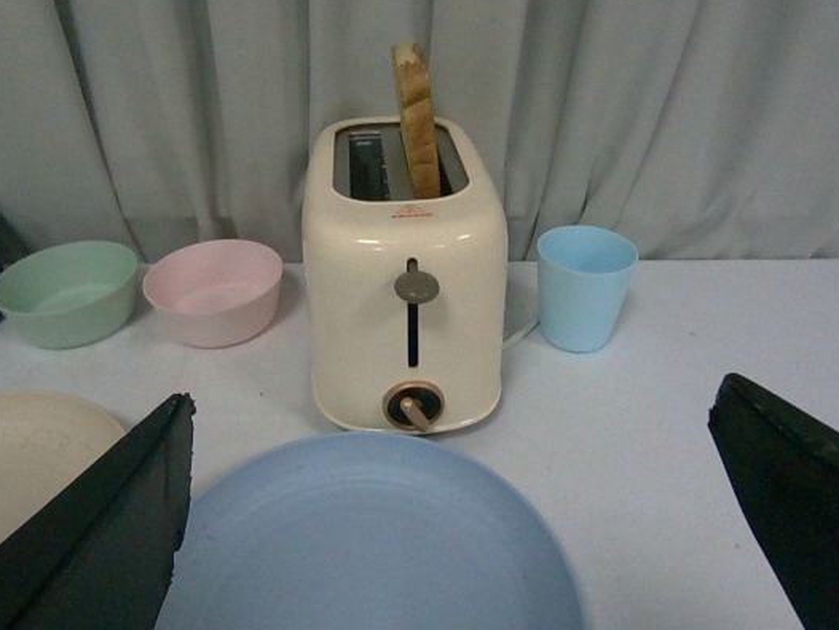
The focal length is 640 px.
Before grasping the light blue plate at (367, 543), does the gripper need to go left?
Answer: yes
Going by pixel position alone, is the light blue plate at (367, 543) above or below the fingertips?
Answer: The light blue plate at (367, 543) appears below the fingertips in the image.
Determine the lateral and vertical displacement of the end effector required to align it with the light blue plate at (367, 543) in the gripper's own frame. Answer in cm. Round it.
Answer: Move the gripper 1cm left and 25cm down.
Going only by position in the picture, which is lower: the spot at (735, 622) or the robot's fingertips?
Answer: The spot at (735, 622) is lower in the picture.
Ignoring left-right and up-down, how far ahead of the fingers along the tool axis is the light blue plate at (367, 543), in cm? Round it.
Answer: Looks like 15cm.
